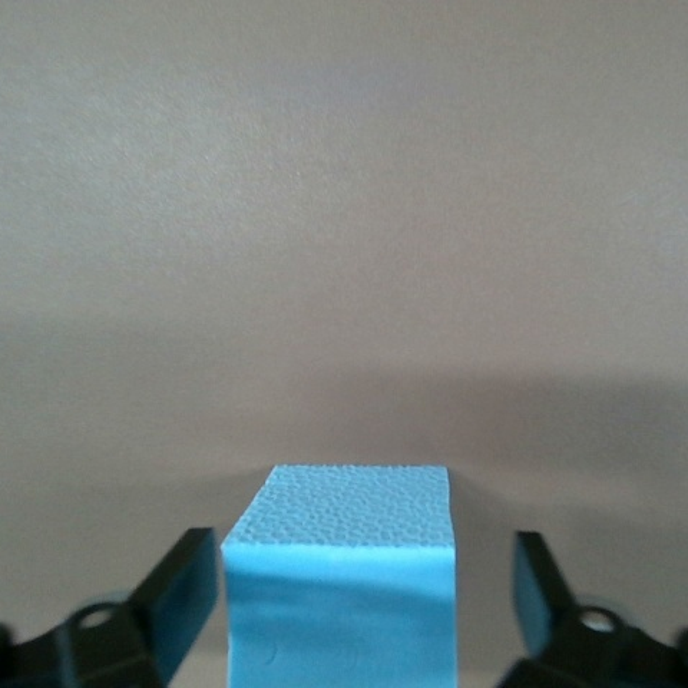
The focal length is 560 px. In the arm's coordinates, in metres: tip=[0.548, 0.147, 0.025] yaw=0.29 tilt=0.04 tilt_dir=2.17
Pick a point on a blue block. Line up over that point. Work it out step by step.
Blue block: at (338, 574)
Where the gripper would land: (369, 548)
Error right in the image ≈ -0.005 m
Error up in the image ≈ 0.007 m, ignoring height (the point only appears below the landing spot because of the viewpoint)
Image right, in the arm's axes = (cos(yaw), sin(yaw)) = (cos(0.29), sin(0.29)) = (0.958, 0.286)
Image up, in the arm's axes = (-sin(yaw), cos(yaw)) = (-0.286, 0.958)
Move = error right · image right + error up · image up = -0.005 · (0.958, 0.286) + 0.007 · (-0.286, 0.958) = (-0.007, 0.005) m
Goal = tip + move = (0.548, 0.147) + (-0.007, 0.005) = (0.541, 0.152) m
Length of the move = √((-0.007)² + 0.005²) = 0.009 m
Lined up already (within 0.02 m)? 0.009 < 0.02, so yes
